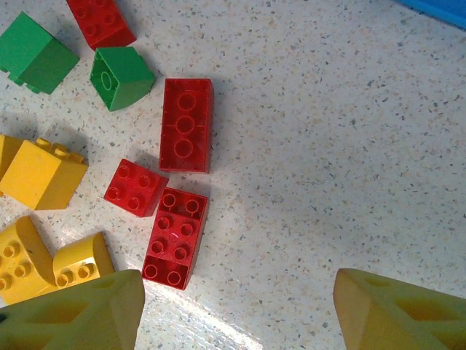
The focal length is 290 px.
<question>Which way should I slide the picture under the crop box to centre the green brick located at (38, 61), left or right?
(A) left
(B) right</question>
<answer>(B)</answer>
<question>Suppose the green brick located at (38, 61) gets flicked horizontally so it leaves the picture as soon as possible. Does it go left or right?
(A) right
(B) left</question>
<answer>(B)</answer>
